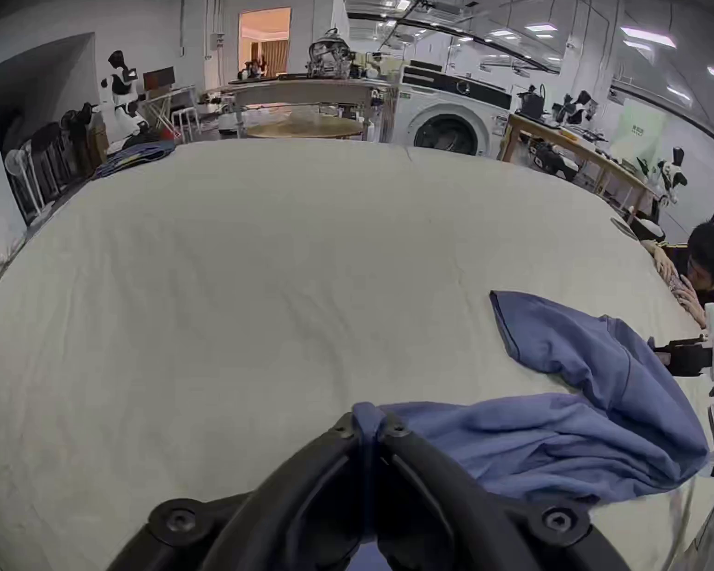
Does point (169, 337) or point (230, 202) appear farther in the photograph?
point (230, 202)

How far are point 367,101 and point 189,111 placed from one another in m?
3.47

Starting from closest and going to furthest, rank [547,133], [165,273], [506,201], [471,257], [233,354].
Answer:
[233,354] < [165,273] < [471,257] < [506,201] < [547,133]

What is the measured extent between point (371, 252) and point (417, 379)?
0.17 metres

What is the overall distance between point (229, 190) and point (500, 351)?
0.50 m

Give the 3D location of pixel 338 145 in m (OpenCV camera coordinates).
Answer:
(-0.056, -0.410, 0.700)

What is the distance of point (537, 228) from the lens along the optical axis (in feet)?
1.49

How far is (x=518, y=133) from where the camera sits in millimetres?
1136

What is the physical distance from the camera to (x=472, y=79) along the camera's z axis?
94.1cm

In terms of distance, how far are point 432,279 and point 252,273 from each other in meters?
0.21

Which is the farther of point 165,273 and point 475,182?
point 475,182

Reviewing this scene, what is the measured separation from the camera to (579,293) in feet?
1.07

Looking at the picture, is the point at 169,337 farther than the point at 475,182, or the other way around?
the point at 475,182

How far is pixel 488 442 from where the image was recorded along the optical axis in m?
0.14

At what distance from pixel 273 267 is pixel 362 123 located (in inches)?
62.34

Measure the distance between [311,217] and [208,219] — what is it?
165mm

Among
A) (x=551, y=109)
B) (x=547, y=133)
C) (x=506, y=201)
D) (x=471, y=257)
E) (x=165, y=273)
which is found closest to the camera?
(x=165, y=273)

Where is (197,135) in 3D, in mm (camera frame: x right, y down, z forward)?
(-2343, -2223, 3015)

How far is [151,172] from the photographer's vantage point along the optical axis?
510mm

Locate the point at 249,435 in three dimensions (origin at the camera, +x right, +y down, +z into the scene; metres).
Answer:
(-0.084, 0.115, 0.171)

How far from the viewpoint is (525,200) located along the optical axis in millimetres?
559

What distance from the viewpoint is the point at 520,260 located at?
362mm

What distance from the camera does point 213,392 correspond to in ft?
0.62
